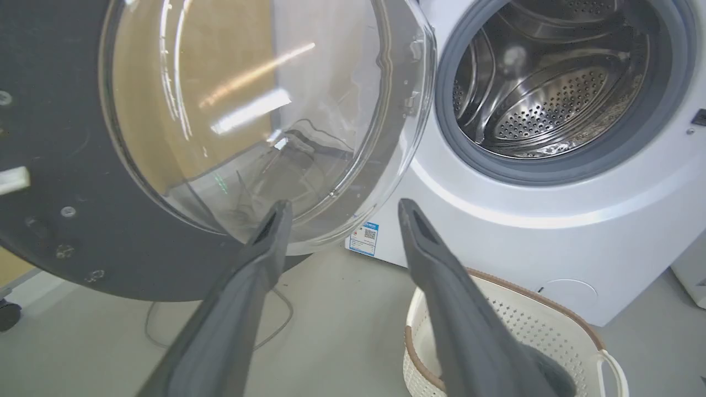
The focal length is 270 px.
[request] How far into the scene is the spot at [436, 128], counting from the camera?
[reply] 48.8 cm
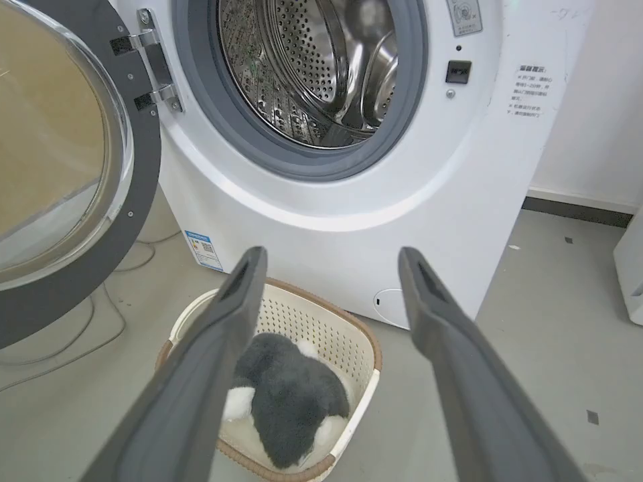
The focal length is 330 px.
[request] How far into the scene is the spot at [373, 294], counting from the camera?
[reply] 58.8 cm
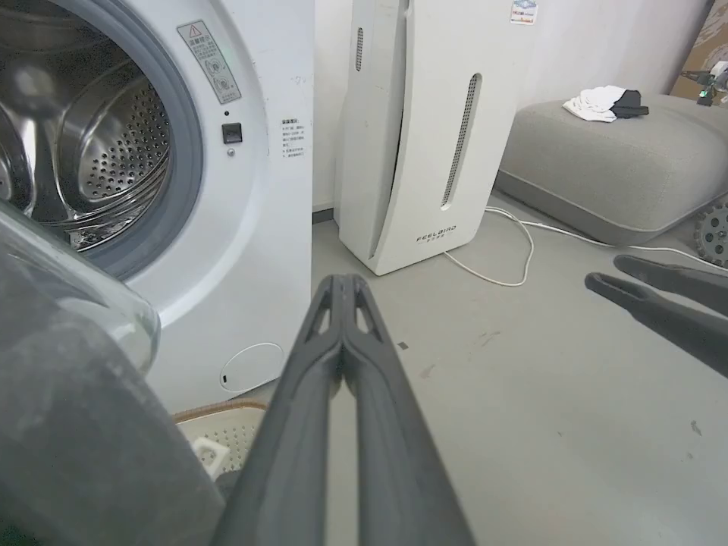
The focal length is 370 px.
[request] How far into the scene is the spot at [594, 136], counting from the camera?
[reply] 109.2 cm
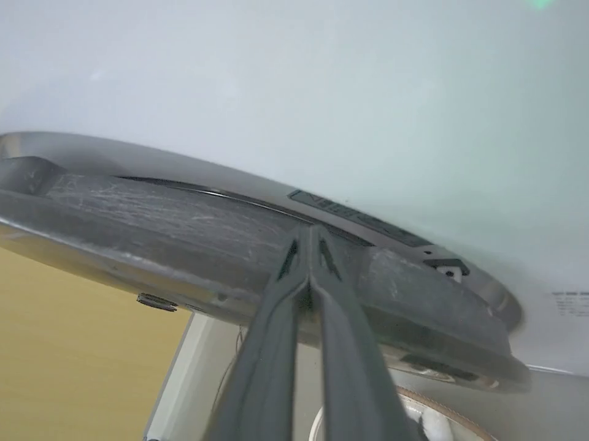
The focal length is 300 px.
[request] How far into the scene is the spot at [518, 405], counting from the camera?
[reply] 47.1 cm
